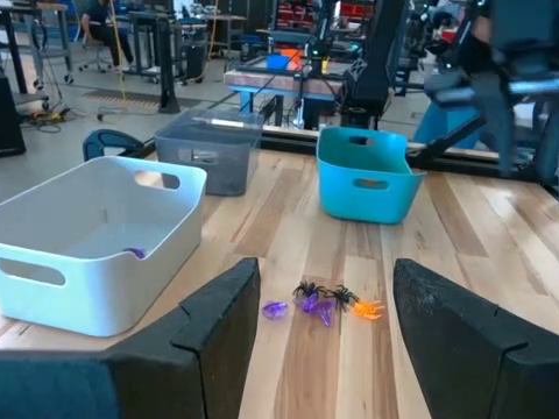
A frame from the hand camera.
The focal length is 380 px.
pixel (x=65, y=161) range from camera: 297.5 centimeters
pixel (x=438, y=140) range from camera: 70.7 centimeters
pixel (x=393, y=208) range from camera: 48.8 centimeters
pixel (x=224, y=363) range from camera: 7.0 centimeters
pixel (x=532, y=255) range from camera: 46.0 centimeters
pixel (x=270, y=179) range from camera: 62.8 centimeters
